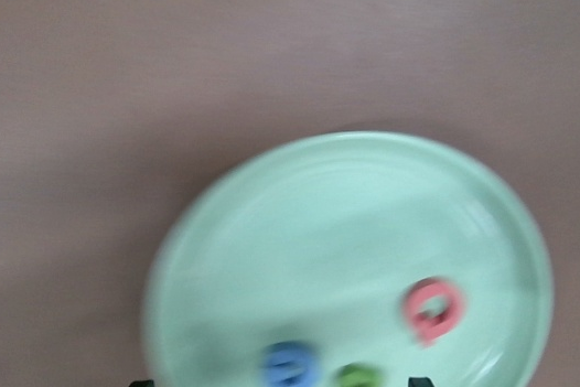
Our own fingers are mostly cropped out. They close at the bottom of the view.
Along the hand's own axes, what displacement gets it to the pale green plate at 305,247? right: 0.9 cm / up: 4.4 cm / forward: 6.3 cm
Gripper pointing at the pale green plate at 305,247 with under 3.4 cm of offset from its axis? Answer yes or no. no
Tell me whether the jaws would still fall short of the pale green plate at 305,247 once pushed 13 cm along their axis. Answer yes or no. no
